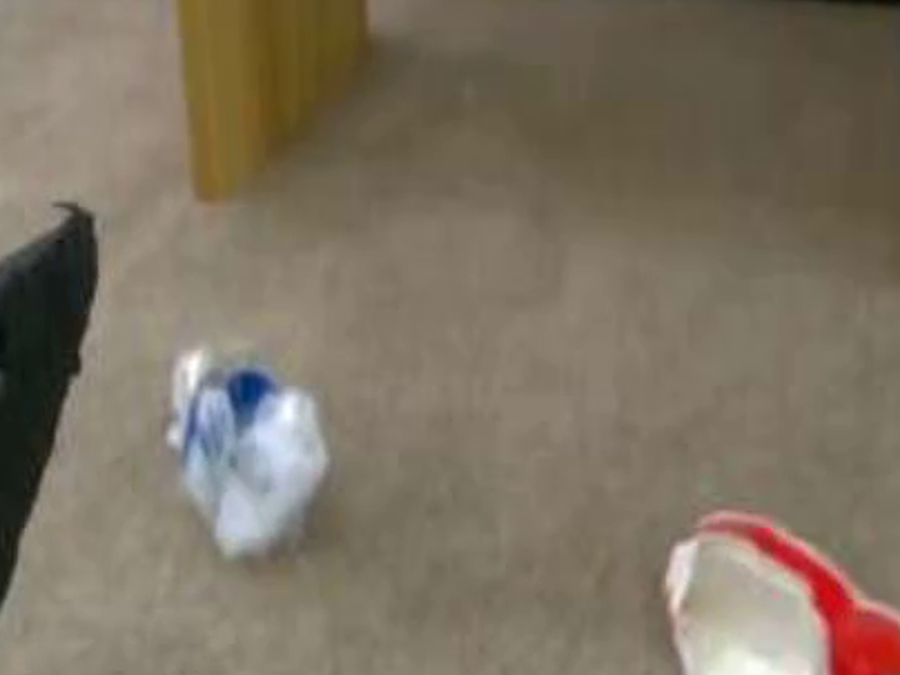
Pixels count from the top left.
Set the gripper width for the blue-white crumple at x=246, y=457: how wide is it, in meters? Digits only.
0.098

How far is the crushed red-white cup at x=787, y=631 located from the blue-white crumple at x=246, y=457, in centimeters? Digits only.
33.1

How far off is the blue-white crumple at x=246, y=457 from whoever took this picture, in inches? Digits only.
26.8

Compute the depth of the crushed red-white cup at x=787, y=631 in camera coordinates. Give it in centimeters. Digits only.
56.9

